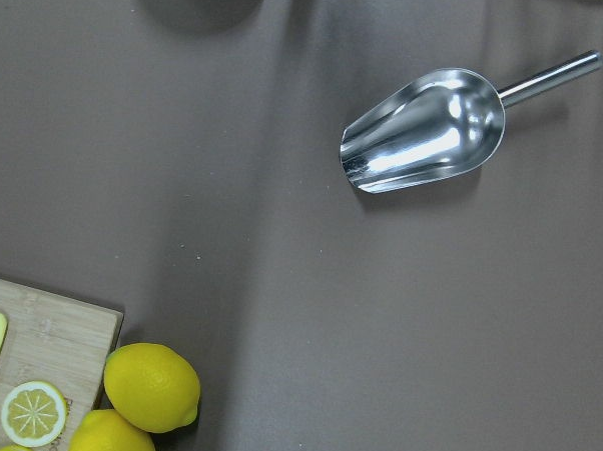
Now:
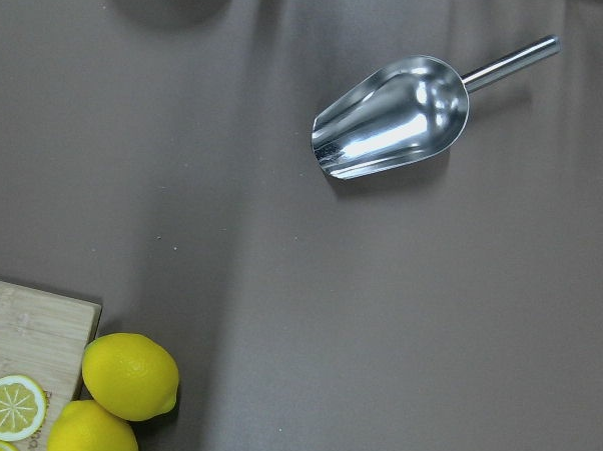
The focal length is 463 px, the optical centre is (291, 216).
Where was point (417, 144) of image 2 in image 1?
[448, 159]
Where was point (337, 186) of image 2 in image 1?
[364, 199]
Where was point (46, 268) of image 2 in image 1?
[69, 273]
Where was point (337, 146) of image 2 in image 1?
[365, 159]
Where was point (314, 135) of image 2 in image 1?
[342, 147]
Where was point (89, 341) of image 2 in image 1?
[111, 349]
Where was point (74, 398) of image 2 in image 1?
[95, 406]
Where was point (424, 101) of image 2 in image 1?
[457, 115]
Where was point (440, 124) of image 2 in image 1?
[473, 139]
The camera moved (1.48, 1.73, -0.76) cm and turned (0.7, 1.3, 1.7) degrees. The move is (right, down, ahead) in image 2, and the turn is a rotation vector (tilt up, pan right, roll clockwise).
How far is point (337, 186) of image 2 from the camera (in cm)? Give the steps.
In image 1: (364, 199)
Lens distortion: small
Corrected for the turn = (364, 199) rotated by (-0.7, -1.3, -1.7) degrees = (353, 203)
Shift in y = 203 - 186 = 17 px
Pixels from centre = 203 - 216 = -13 px
Depth = (focal length · move down - pixels from centre · move ahead) / shift = (463 · 1.73 - (-13) · (-0.76)) / 17 = (800.99 - 9.88) / 17 = 791.11 / 17 = 46.5 cm
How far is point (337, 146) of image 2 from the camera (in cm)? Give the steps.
In image 1: (365, 159)
Lens distortion: small
Corrected for the turn = (365, 159) rotated by (-0.7, -1.3, -1.7) degrees = (353, 163)
Shift in y = 163 - 146 = 17 px
Pixels from centre = 163 - 216 = -53 px
Depth = (focal length · move down - pixels from centre · move ahead) / shift = (463 · 1.73 - (-53) · (-0.76)) / 17 = (800.99 - 40.28) / 17 = 760.71 / 17 = 44.7 cm
